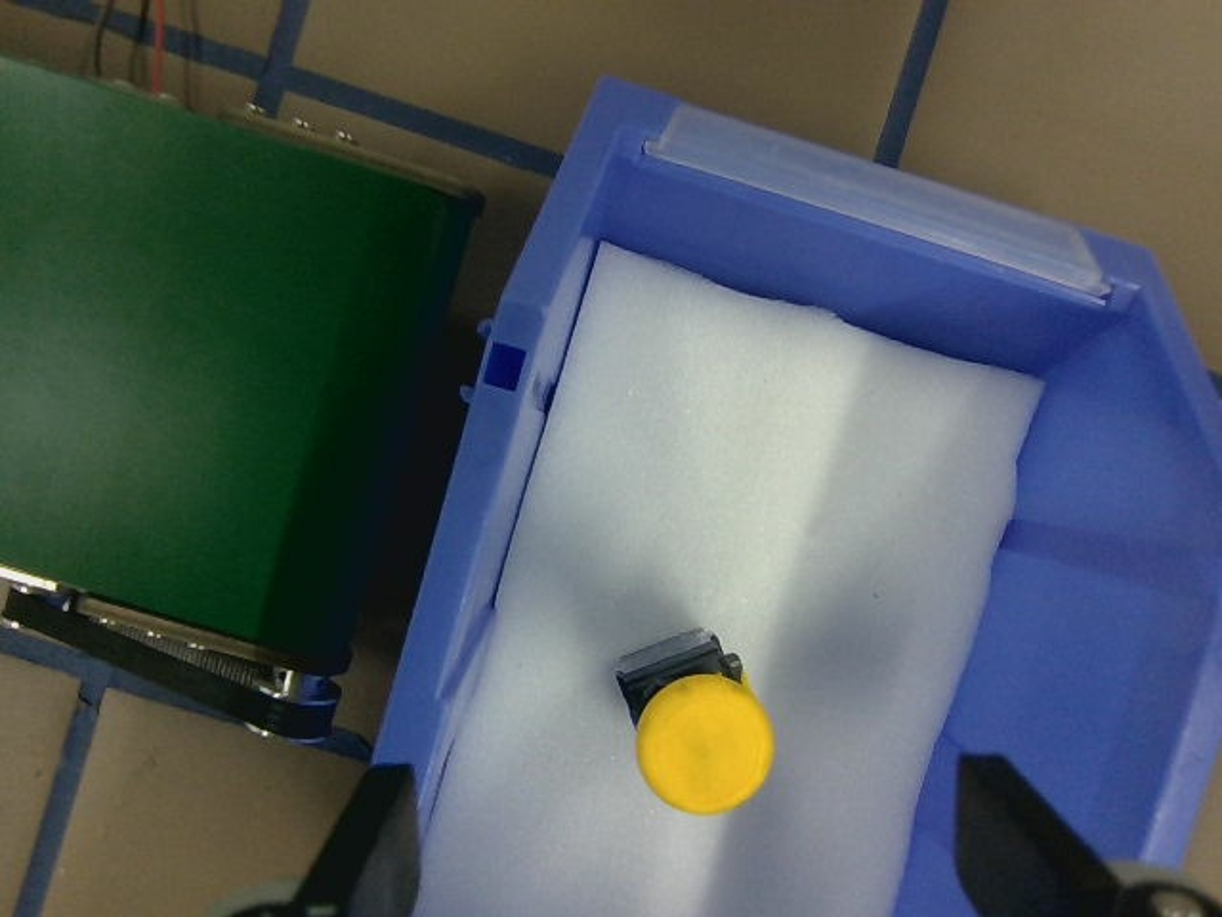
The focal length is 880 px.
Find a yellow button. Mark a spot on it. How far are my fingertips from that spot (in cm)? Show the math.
Where the fingertips would meet: pixel (682, 784), depth ≈ 16.0 cm
Yellow button: pixel (707, 746), depth ≈ 26.1 cm
Forward = object depth - fingertip depth = 26.1 - 16.0 = 10.1 cm
Right of the fingertips ≈ 1.4 cm
Down from the fingertips ≈ 2.7 cm
Distance = sqrt(forward^2 + right^2 + down^2) = sqrt(10.1^2 + 1.4^2 + 2.7^2) = 10.5 cm
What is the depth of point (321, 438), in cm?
29.6
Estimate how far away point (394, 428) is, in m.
0.298
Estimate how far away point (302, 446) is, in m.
0.296
